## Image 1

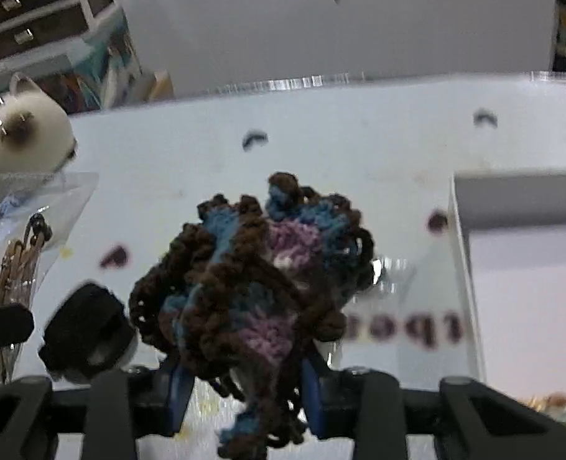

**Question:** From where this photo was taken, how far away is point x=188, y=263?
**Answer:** Approx. 121mm.

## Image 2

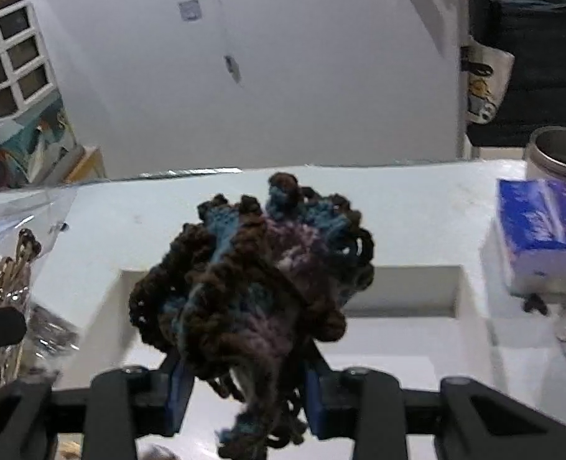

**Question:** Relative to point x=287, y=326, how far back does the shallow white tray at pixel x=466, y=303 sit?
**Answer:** Approx. 250mm.

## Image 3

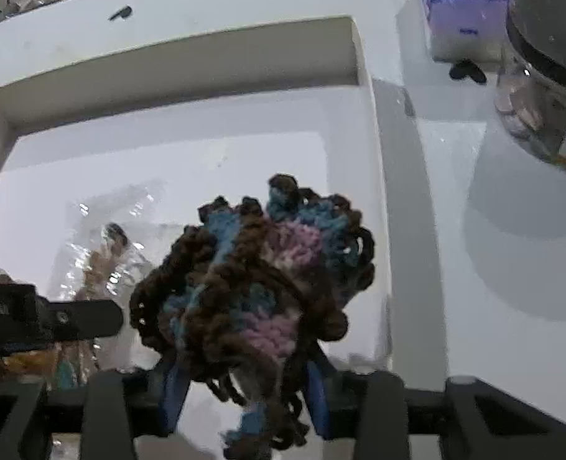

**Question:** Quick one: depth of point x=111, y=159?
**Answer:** Approx. 318mm.

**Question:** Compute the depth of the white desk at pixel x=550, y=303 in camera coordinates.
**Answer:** Approx. 209mm.

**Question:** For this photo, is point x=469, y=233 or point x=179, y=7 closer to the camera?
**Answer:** Point x=469, y=233.

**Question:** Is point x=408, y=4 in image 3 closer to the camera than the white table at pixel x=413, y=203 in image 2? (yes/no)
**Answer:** Yes.

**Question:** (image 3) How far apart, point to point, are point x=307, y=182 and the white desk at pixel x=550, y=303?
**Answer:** Approx. 154mm.

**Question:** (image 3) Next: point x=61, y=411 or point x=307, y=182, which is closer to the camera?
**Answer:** Point x=61, y=411.

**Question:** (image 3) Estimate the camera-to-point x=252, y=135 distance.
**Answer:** Approx. 301mm.

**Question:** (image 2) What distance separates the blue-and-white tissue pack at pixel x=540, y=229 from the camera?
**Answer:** Approx. 372mm.

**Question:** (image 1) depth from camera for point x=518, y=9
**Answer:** Approx. 981mm.

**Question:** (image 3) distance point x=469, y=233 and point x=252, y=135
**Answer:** Approx. 151mm.

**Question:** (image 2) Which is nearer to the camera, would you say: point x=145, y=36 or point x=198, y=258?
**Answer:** Point x=198, y=258.

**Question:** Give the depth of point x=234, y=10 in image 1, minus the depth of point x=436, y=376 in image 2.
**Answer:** 747mm.

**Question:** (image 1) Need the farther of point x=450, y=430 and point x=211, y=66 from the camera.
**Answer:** Point x=211, y=66.

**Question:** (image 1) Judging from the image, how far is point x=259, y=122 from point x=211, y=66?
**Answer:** Approx. 775mm.

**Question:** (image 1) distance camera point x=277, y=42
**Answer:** Approx. 1143mm.

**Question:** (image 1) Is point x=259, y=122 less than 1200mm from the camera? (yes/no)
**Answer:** Yes.

